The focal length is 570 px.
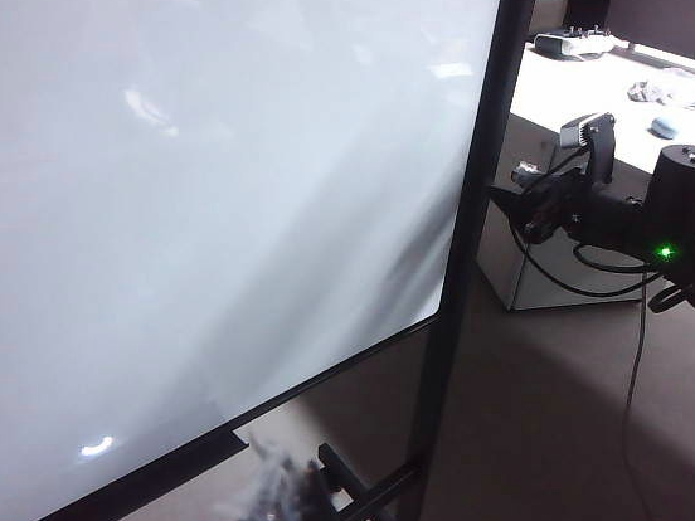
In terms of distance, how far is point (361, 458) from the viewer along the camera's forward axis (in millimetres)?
1352

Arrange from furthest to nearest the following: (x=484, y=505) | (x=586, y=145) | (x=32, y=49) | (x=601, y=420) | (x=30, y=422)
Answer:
1. (x=601, y=420)
2. (x=484, y=505)
3. (x=586, y=145)
4. (x=30, y=422)
5. (x=32, y=49)

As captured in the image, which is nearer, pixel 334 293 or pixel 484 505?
pixel 334 293

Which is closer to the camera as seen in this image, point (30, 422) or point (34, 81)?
point (34, 81)

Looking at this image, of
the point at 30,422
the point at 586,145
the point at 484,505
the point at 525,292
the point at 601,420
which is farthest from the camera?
the point at 525,292

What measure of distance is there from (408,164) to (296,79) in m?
0.172

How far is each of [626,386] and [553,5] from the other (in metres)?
1.293

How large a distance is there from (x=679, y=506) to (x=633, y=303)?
74.6 centimetres

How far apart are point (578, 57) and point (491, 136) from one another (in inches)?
43.09

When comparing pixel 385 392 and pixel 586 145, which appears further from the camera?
pixel 385 392

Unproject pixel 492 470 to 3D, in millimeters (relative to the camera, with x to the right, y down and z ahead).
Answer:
(336, 485, 1330)

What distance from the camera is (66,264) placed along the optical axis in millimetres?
395

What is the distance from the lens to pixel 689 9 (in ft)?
5.081

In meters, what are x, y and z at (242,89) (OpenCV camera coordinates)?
(-0.076, -0.124, 0.416)

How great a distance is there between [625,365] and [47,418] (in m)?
1.574

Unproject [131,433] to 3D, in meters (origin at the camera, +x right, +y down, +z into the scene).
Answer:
(-0.190, 0.152, 0.508)

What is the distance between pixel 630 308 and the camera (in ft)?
6.065

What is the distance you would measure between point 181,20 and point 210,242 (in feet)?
0.556

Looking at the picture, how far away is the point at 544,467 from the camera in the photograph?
1.342 metres

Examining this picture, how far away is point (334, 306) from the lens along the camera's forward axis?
0.607 meters

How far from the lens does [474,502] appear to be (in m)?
1.260

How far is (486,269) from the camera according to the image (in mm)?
1901

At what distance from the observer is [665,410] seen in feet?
4.926
